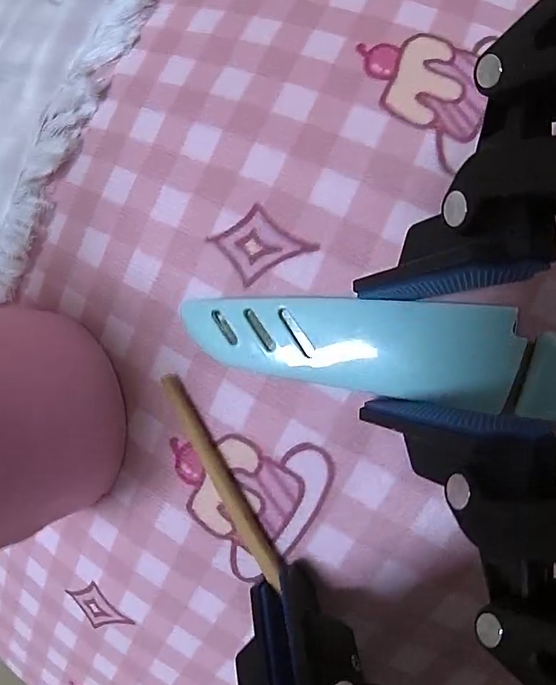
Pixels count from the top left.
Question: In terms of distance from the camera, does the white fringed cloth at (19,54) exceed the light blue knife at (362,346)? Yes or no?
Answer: Yes

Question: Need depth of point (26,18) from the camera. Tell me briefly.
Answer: 17 centimetres or so.

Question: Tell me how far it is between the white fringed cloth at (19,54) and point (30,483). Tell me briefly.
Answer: About 20 centimetres.

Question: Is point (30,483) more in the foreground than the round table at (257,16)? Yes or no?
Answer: Yes

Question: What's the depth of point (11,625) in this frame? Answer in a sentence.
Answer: The depth is 18 centimetres.

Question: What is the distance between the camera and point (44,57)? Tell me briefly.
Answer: Somewhere near 16 centimetres.

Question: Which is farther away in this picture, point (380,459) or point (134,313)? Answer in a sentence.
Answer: Point (134,313), it's more distant.

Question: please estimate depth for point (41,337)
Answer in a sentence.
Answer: It's 13 centimetres away.

